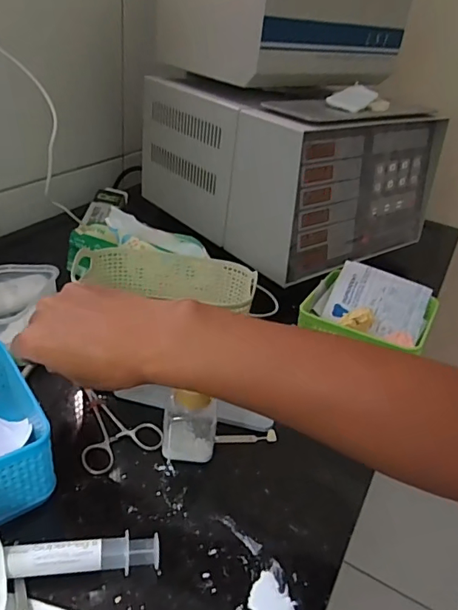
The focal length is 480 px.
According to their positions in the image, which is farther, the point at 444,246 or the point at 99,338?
the point at 444,246

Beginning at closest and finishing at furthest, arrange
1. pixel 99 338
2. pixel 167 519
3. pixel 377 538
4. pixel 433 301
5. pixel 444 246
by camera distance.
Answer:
pixel 99 338
pixel 167 519
pixel 433 301
pixel 444 246
pixel 377 538

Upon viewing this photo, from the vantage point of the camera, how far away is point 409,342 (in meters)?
0.535

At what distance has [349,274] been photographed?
1.913ft

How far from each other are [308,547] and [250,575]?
48 millimetres

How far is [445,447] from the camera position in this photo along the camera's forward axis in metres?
0.253

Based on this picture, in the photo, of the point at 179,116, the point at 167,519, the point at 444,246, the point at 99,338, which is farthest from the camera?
the point at 444,246

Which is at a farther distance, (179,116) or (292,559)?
(179,116)

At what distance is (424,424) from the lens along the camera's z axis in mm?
255

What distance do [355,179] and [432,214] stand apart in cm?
71.4

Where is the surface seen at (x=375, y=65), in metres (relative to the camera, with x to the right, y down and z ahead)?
(0.224, -0.366, 0.742)

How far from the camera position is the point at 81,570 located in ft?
0.955

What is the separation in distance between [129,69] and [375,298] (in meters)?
0.632

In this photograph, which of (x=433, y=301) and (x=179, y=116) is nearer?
(x=433, y=301)

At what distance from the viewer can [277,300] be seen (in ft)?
2.146

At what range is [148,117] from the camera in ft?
2.526

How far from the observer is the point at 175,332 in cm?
29.6

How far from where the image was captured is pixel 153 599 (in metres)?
0.296

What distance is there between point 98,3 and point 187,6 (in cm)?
20.4

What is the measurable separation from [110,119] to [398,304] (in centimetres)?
62.1

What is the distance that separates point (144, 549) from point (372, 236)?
0.565m

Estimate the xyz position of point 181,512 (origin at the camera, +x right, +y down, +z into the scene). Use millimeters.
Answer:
(-35, 151, 349)

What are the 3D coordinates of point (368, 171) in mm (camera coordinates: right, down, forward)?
(195, -187, 677)
